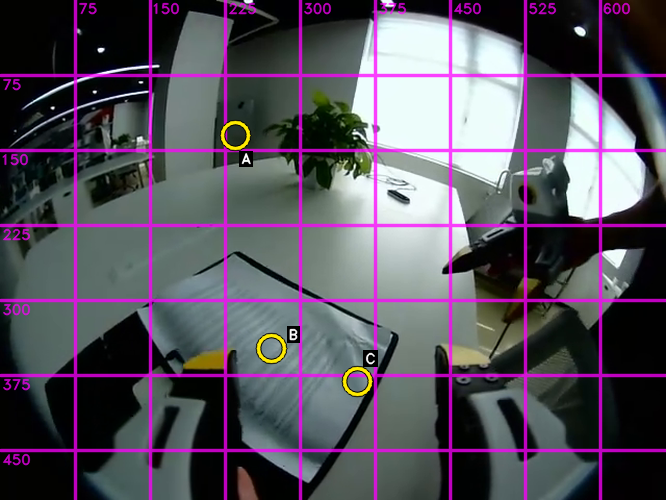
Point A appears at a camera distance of 2.675 meters.
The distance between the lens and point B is 0.228 meters.
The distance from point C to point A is 3.418 meters.
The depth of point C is 0.207 meters.
